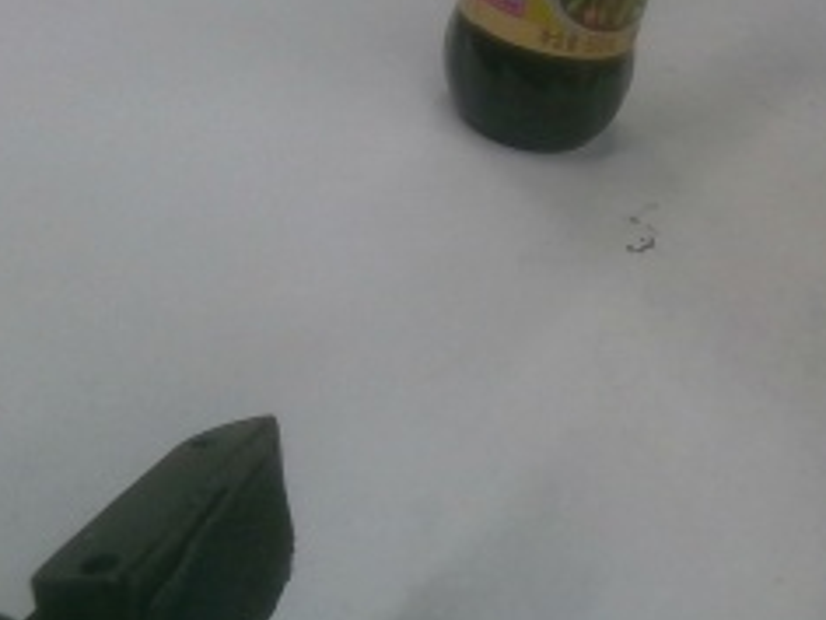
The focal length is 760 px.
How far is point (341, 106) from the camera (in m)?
0.263
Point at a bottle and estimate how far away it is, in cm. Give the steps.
Position in the image: (540, 71)
Edges: (446, 73), (631, 73)
Span in pixels = 631 - 446 = 185 px
Real span ≈ 6.2 cm
Depth = focal length × real span / span in pixels = 760 × 6.2 / 185 = 25.5 cm
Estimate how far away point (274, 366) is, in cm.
18.4
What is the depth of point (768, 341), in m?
0.225
